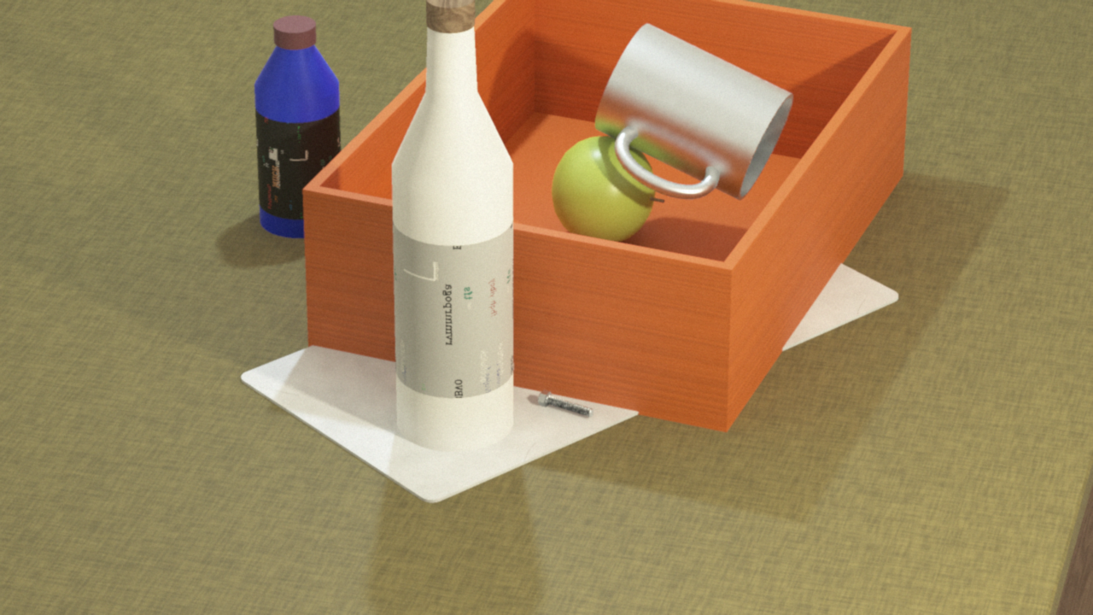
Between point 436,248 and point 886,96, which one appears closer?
point 436,248

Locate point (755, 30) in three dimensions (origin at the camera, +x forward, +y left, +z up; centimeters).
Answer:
(257.9, -15.4, 20.5)

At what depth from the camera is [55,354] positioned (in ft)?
7.741

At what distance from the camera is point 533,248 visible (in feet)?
7.426

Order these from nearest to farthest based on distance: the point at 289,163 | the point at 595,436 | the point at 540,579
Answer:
the point at 540,579
the point at 595,436
the point at 289,163

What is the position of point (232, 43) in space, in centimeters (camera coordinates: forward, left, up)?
(279.9, 25.1, 21.1)

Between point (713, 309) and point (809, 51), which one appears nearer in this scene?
point (713, 309)

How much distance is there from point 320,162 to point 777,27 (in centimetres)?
35.7

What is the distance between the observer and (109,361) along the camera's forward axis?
2.350m

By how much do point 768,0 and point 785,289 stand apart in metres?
0.586

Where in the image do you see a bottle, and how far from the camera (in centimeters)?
(452, 253), 217.6 centimeters

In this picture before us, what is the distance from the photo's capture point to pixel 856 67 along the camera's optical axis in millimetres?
2562

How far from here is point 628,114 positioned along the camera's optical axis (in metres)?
2.429

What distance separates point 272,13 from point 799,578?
916mm

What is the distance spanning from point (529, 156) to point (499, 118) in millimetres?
37

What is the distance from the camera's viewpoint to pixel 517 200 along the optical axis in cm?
255.4

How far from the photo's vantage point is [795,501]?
2.198m

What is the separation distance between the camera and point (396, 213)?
7.179ft
